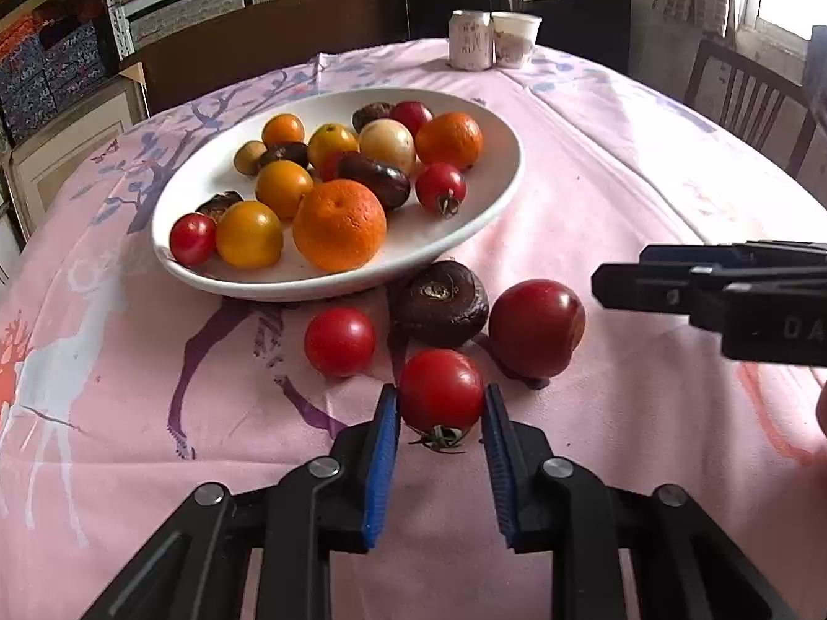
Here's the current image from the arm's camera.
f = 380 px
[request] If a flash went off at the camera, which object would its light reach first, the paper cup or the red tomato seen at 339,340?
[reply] the red tomato
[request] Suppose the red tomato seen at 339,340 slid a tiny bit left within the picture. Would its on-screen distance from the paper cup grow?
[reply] yes
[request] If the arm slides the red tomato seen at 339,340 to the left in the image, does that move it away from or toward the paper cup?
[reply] away from
